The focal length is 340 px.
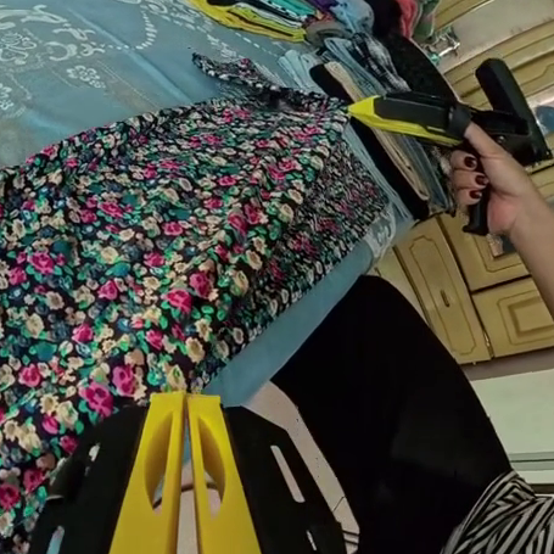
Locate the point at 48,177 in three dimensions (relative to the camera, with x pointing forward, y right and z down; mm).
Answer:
(233, -167, -92)

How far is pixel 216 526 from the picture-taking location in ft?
0.200

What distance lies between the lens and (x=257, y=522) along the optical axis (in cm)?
6.4

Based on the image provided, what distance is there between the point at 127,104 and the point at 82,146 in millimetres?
93

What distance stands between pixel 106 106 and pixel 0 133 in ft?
0.357

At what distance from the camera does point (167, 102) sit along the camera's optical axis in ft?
1.205

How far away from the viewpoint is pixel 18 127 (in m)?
0.240

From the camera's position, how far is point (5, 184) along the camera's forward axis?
20.3 cm

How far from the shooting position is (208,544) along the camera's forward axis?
5.6 centimetres

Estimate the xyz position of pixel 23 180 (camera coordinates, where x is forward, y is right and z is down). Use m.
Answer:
(0.217, -0.178, -0.089)

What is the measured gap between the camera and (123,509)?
0.059 metres

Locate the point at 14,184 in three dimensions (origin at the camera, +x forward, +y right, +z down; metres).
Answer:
(0.210, -0.182, -0.086)

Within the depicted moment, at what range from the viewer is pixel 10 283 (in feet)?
0.586

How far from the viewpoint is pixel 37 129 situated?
0.822 ft
